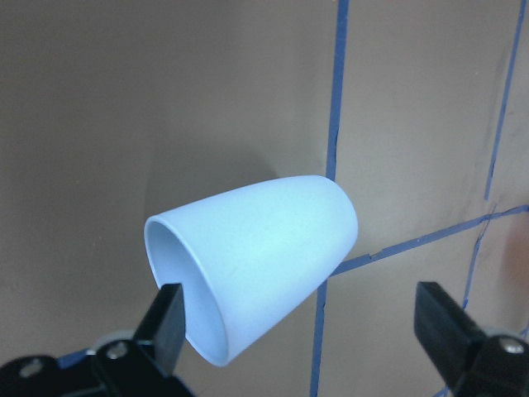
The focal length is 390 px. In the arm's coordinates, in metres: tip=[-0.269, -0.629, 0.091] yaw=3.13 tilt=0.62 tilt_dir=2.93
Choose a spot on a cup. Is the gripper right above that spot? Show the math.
Cup: pixel (249, 250)
Going straight down, the gripper lands at: (271, 270)
Offset right in the image ≈ -0.008 m
Offset up in the image ≈ 0.011 m
Image right, in the arm's axes = (cos(yaw), sin(yaw)) = (cos(3.13), sin(3.13)) = (-1.000, 0.012)
Image up, in the arm's axes = (-sin(yaw), cos(yaw)) = (-0.012, -1.000)
Move = offset right × image right + offset up × image up = -0.008 × (-1.000, 0.012) + 0.011 × (-0.012, -1.000) = (0.008, -0.011) m
New position = tip + move = (-0.269, -0.629) + (0.008, -0.011) = (-0.261, -0.640) m
Length of the move = √(0.008² + (-0.011)²) = 0.014 m
Lined up (within 0.02 m)? 0.014 < 0.02, so yes
